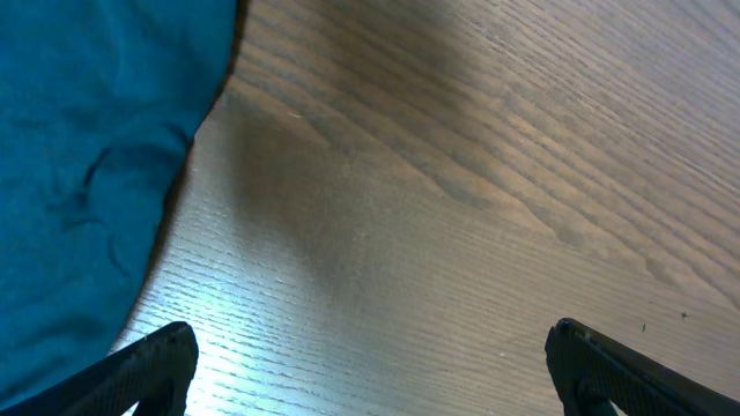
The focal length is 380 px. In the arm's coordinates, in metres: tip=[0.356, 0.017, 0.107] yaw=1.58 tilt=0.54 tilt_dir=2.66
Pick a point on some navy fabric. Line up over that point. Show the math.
Navy fabric: pixel (113, 64)
Spot straight below the gripper: (312, 272)
Offset right in the picture ≈ -0.091 m
Offset up in the picture ≈ 0.098 m
Picture right, in the arm's axes = (cos(yaw), sin(yaw)) = (cos(1.58), sin(1.58)) = (-0.009, 1.000)
Picture up, in the arm's axes = (-sin(yaw), cos(yaw)) = (-1.000, -0.009)
Move = offset right × picture right + offset up × picture up = -0.091 × (-0.009, 1.000) + 0.098 × (-1.000, -0.009) = (-0.097, -0.092) m
New position = tip + move = (0.356, 0.017) + (-0.097, -0.092) = (0.259, -0.075) m
Distance to move = √((-0.097)² + (-0.092)²) = 0.134 m
Lined up already (within 0.02 m)? 0.134 ≥ 0.02, so no
